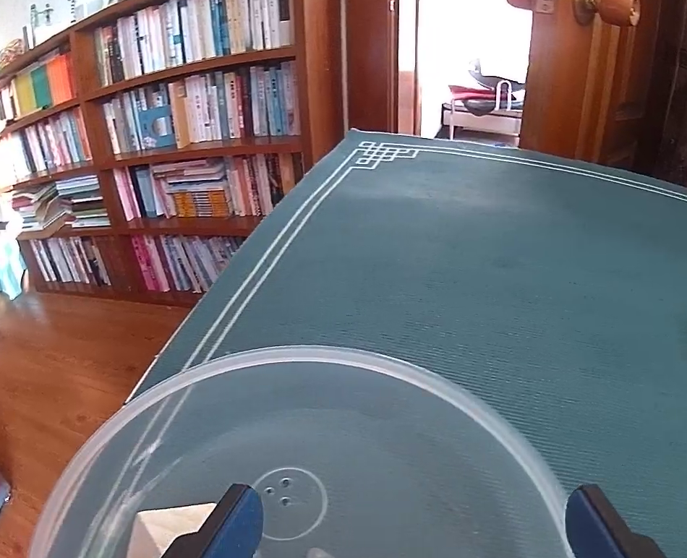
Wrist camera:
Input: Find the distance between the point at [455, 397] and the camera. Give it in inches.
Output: I'd say 6.8 in.
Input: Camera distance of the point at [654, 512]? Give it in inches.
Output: The point at [654, 512] sits about 5.6 in away.
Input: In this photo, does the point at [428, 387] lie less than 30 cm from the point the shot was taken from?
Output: yes
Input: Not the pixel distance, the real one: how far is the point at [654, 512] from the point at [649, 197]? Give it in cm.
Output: ~38.1 cm
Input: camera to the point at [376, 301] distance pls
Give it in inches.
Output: I'd say 11.1 in.
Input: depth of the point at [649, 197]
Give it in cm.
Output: Roughly 40.1 cm from the viewpoint.
